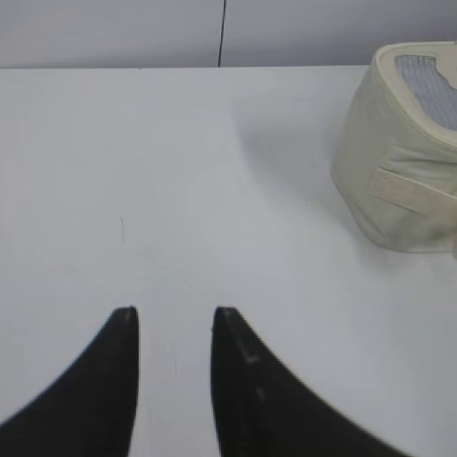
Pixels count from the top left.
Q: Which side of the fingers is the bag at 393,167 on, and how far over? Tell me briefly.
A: 20.2 cm to the right, more or less.
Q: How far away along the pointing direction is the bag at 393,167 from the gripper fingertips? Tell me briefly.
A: The bag at 393,167: 31.3 cm.
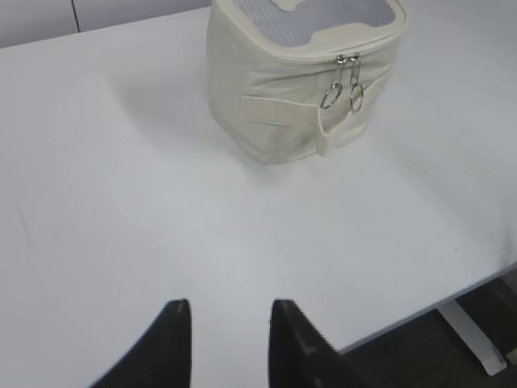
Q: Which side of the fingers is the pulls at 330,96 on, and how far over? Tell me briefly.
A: 10.5 cm to the right, more or less.
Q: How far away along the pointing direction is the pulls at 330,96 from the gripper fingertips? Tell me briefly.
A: The pulls at 330,96: 36.3 cm.
